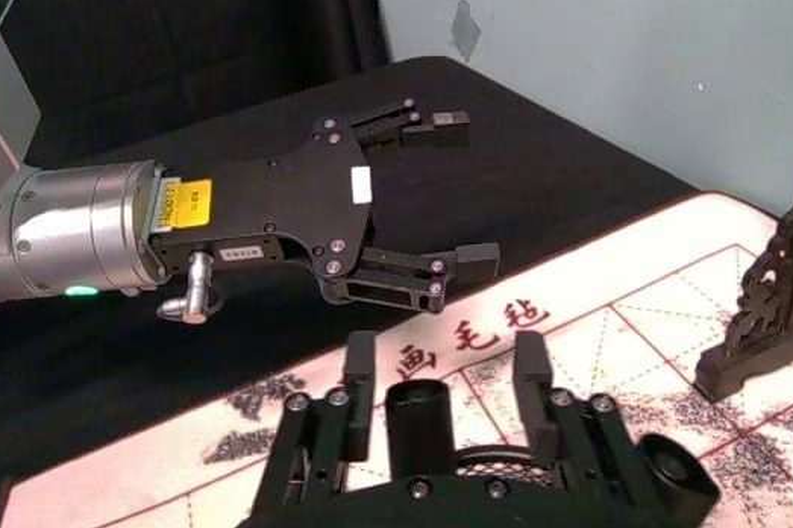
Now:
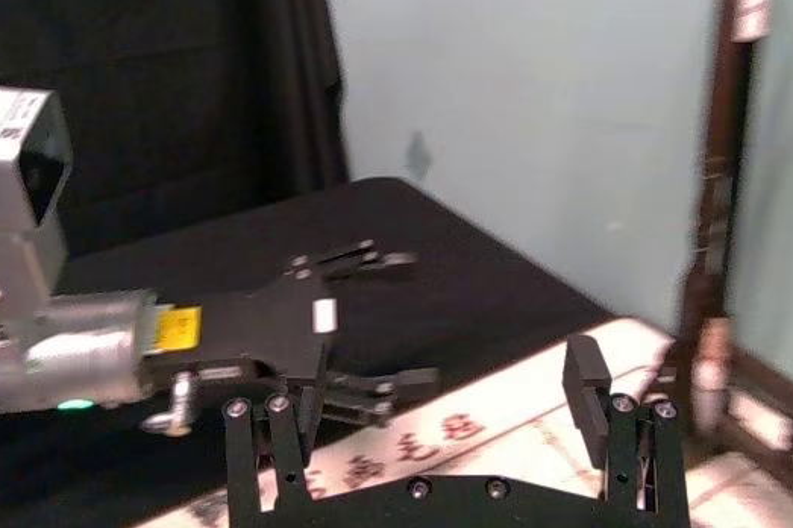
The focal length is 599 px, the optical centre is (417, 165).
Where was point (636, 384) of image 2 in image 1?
[728, 267]
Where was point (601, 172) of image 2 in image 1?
[686, 21]
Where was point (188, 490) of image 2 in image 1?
[228, 381]
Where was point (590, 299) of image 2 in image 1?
[669, 173]
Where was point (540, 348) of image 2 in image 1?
[611, 227]
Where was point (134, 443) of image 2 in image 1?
[169, 333]
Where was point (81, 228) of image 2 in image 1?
[112, 122]
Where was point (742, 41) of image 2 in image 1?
out of view
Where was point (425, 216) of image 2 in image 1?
[473, 93]
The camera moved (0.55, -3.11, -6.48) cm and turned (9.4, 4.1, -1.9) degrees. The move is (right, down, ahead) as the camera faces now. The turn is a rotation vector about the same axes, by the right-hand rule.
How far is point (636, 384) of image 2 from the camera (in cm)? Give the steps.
Same point in image 1: (728, 267)
Lens distortion: small
Without the rotation = (728, 267) rotated by (-9.4, -4.1, 1.9) degrees = (682, 376)
Shift in x = 682 - 636 = 46 px
Pixels from centre = 682 - 417 = 265 px
Depth = (focal length · move right - pixels from centre · move ahead) / shift = (599 · 0.55 - 265 · (-6.48)) / 46 = (329.45 - (-1717.2)) / 46 = 2046.65 / 46 = 44.5 cm
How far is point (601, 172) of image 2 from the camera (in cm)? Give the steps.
Same point in image 1: (686, 21)
Lens distortion: small
Without the rotation = (686, 21) rotated by (-9.4, -4.1, 1.9) degrees = (633, 132)
Shift in y = 132 - 172 = -40 px
Pixels from centre = 132 - 165 = -33 px
Depth = (focal length · move down - pixels from centre · move ahead) / shift = (599 · (-3.11) - (-33) · (-6.48)) / (-40) = (-1862.89 - 213.84) / (-40) = -2076.73 / (-40) = 51.9 cm
